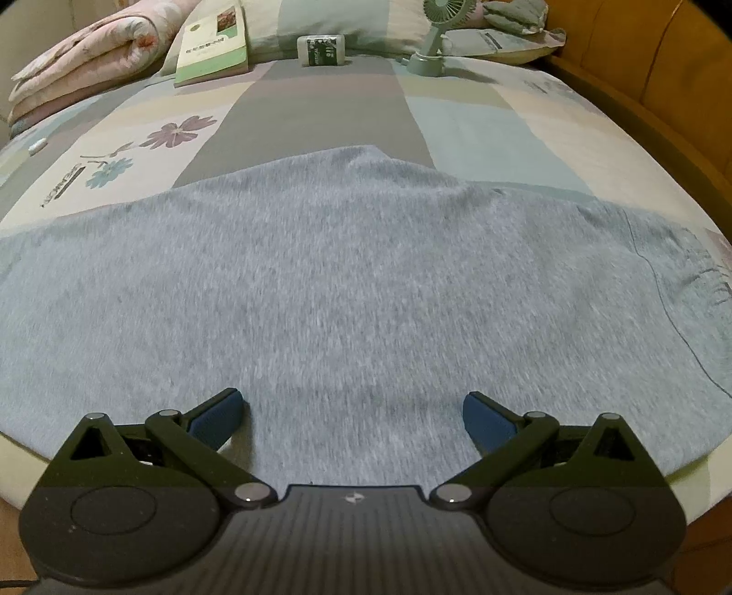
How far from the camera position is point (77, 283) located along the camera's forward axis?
7.67 inches

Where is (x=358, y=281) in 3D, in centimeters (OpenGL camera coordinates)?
(0.2, 1.9, -19.1)

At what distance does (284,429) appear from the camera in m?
0.140

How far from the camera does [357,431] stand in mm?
139

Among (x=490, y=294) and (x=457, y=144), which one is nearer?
(x=490, y=294)

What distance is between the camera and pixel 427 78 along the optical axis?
0.477m

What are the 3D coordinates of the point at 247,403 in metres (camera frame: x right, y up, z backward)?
(-0.050, -0.041, -0.148)

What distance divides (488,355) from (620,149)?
20.23 inches

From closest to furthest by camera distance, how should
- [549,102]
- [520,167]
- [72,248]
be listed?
[72,248]
[520,167]
[549,102]

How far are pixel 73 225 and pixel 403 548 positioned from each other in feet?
1.165

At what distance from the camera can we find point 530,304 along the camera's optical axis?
175 mm

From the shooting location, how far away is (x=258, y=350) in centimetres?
16.5

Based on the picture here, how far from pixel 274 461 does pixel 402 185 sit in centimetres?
20.2

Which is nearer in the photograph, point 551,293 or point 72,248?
point 551,293

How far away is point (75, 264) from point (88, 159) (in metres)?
0.299

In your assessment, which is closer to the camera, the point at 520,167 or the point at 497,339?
the point at 497,339

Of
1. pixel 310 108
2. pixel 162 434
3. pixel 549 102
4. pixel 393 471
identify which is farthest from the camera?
pixel 549 102

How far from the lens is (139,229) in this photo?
0.744ft

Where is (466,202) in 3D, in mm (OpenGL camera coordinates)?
(78, 80, -223)

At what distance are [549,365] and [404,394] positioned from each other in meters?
0.077

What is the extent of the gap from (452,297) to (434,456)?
0.088m

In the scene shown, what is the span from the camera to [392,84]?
0.444 m

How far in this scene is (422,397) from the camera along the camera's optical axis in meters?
0.147
